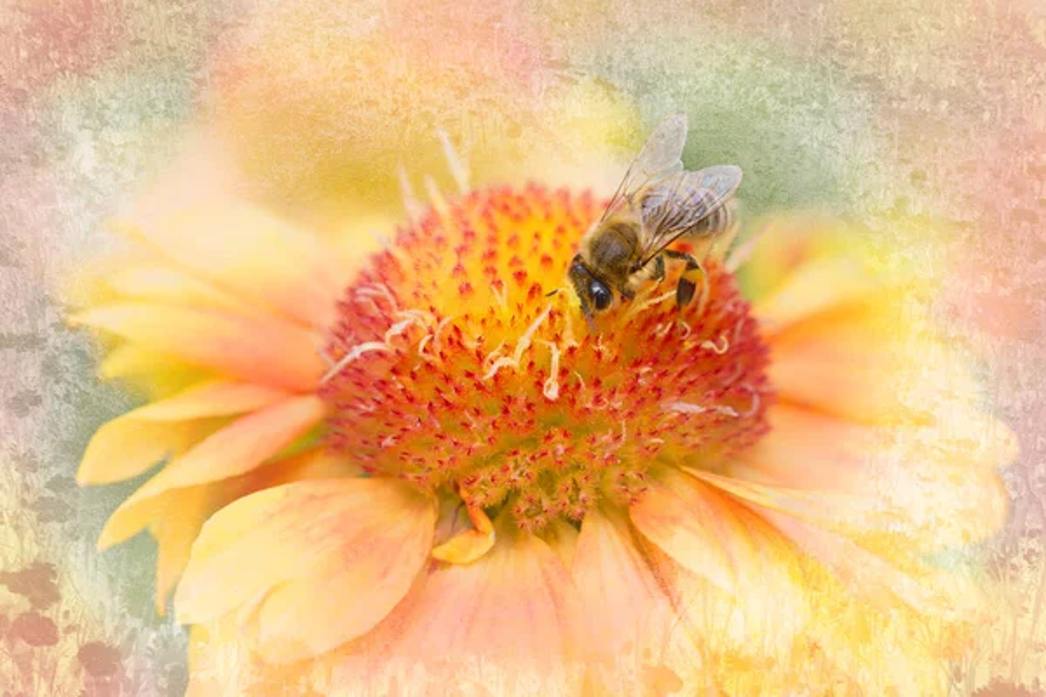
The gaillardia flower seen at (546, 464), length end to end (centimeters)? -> Approximately 5.7 centimetres
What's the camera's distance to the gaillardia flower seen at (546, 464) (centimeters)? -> Approximately 11.3 centimetres
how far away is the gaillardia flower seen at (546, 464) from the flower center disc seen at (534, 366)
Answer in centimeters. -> Approximately 0.6 centimetres
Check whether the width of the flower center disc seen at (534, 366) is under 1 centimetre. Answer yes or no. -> No
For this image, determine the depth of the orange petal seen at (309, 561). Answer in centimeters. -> Approximately 11.4 centimetres
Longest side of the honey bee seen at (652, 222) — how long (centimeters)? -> Approximately 1.3 centimetres
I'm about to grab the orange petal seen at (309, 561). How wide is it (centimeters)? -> Approximately 1.1 centimetres
